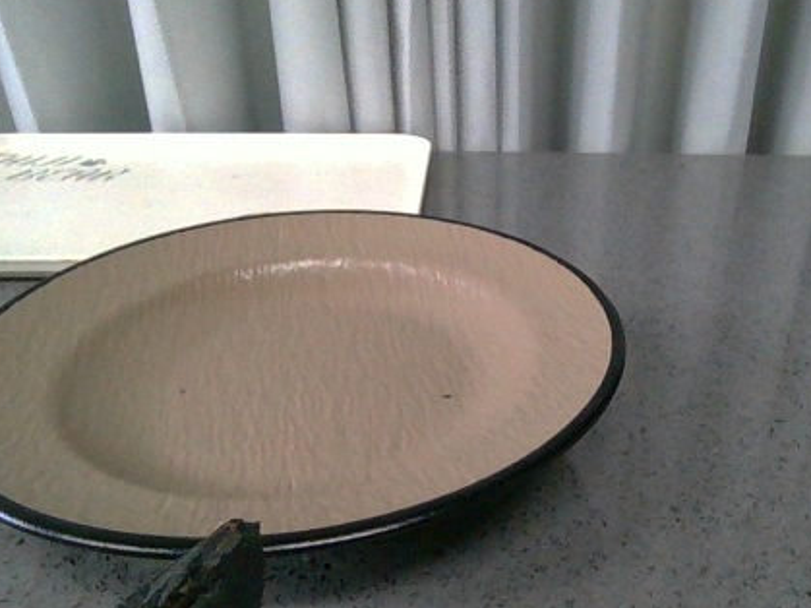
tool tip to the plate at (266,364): 219 mm
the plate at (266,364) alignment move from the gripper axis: left 97 mm, down 76 mm
